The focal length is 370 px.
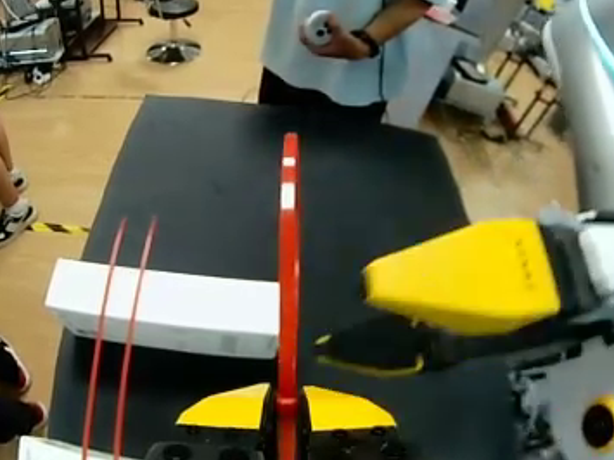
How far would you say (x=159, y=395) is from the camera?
403 mm

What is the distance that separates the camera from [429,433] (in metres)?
0.448

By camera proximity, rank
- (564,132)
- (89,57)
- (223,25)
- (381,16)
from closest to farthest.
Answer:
(381,16), (89,57), (223,25), (564,132)

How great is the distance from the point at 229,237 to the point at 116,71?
79.89 inches

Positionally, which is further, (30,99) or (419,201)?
(30,99)

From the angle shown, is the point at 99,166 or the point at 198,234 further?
the point at 99,166

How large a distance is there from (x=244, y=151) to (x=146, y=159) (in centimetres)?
18.5

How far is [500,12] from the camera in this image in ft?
6.041

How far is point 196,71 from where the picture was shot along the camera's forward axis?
6.788 ft

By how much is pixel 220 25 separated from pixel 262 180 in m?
2.468

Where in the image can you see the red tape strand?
(287, 237)

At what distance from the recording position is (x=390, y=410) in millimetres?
459

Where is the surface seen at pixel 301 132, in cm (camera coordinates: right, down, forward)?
(-1.0, -20.1, 73.6)

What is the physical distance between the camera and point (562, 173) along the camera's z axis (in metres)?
2.467

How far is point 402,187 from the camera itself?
2.327ft

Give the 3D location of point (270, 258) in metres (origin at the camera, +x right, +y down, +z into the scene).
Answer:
(-0.055, 0.044, 0.555)

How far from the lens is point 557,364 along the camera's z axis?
0.143 m

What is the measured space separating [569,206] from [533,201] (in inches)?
18.36
